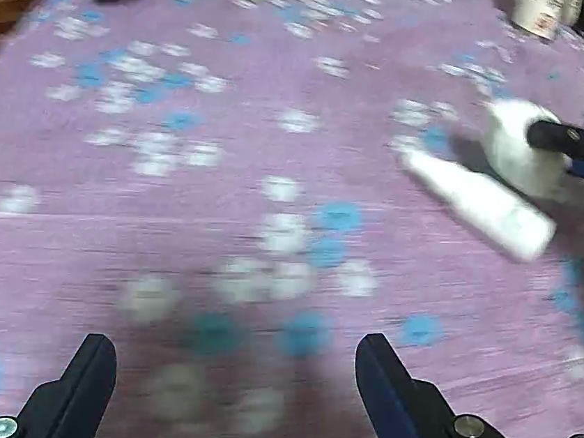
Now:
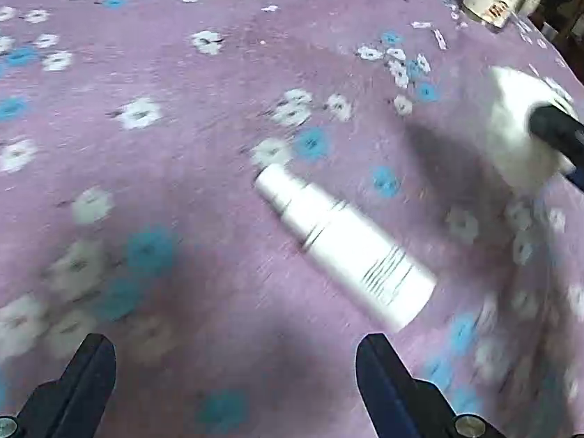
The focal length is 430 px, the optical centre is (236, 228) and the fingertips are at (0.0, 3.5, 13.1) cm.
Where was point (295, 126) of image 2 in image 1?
[420, 126]
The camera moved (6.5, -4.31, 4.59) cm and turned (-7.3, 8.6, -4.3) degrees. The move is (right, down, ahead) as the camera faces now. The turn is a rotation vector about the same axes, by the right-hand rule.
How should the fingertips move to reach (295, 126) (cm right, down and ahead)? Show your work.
Same point in image 1: (420, 126)
Lens distortion: too large to triangulate
Depth by eye ~ 25.9 cm
Right of the camera ~ 3.6 cm
Down from the camera ~ -6.3 cm
Offset = (right, down, depth) - fingertips = (3.6, -6.3, 25.9) - (0.0, 3.5, 13.1) = (3.6, -9.8, 12.8) cm
Between the fingers? no
